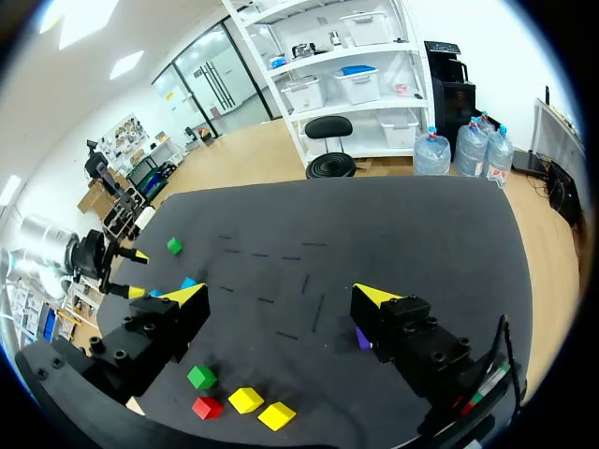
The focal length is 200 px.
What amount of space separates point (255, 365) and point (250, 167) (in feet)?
7.878

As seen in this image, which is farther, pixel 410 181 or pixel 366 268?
pixel 410 181

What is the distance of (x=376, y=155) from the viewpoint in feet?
4.718

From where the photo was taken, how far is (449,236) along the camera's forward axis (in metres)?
0.237

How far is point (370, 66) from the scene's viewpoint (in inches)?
40.48

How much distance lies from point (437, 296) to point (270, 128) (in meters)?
3.500

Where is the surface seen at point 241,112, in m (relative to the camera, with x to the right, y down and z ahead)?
(-0.965, -2.216, 3.646)

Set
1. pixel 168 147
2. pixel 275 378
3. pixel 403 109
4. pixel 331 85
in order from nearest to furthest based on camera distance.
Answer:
pixel 275 378
pixel 403 109
pixel 331 85
pixel 168 147

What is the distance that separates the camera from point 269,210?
0.452 meters

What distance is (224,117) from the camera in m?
3.837

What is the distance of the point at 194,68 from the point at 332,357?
4.781 metres

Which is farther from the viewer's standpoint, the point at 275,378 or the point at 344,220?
the point at 344,220

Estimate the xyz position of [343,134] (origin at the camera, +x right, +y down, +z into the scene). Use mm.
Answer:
(339, -503, 1073)

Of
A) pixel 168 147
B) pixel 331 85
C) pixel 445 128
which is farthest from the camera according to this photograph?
pixel 168 147

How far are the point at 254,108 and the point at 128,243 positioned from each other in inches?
136.03

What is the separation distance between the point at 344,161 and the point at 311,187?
2.729ft

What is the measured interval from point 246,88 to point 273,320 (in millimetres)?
3979

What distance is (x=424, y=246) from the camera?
251 millimetres

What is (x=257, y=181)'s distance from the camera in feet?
6.997

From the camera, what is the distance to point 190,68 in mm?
2950

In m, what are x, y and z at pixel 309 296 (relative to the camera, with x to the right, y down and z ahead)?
(0.033, 0.117, 0.281)

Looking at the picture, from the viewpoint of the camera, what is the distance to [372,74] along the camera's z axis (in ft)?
3.099

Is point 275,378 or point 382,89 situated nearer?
point 275,378
